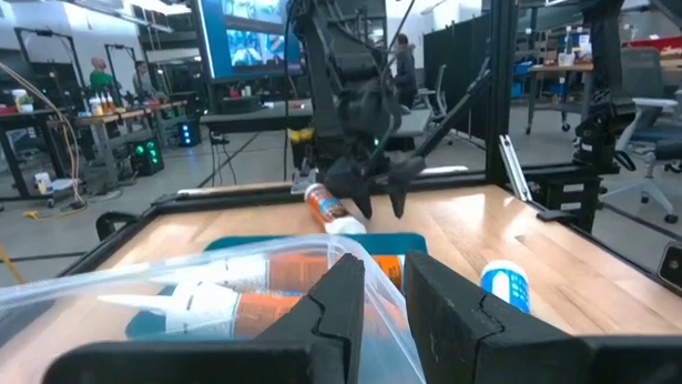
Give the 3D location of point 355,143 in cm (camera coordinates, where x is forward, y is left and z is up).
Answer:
(55.6, -2.3, 7.4)

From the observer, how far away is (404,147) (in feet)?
4.120

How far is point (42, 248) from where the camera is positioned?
2576mm

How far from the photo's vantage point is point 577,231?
22.18 inches

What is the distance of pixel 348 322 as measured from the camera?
0.210 ft

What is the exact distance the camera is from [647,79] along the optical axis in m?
2.336

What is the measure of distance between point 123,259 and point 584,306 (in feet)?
2.124

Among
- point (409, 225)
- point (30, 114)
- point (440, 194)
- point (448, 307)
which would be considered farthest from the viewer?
point (30, 114)

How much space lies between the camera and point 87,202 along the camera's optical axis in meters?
3.500

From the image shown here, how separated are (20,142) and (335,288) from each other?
494.6 cm

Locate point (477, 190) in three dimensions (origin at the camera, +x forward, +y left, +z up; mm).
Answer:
(785, -301, 4)

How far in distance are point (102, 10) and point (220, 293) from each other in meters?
5.589

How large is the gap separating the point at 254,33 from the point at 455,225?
106.8 cm

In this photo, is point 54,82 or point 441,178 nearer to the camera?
point 441,178

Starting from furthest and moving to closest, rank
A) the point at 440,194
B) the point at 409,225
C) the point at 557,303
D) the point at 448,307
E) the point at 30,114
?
the point at 30,114 → the point at 440,194 → the point at 409,225 → the point at 557,303 → the point at 448,307

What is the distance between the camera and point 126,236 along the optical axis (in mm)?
641

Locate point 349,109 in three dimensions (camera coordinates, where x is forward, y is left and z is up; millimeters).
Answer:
(513, -13, 117)

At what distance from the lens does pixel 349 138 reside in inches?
22.01

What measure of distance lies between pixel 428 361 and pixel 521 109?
505.2 centimetres

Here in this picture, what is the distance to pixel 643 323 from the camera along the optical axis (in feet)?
1.162

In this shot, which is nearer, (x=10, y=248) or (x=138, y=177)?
(x=10, y=248)

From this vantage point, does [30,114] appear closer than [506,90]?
No

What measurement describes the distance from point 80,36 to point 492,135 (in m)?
5.253
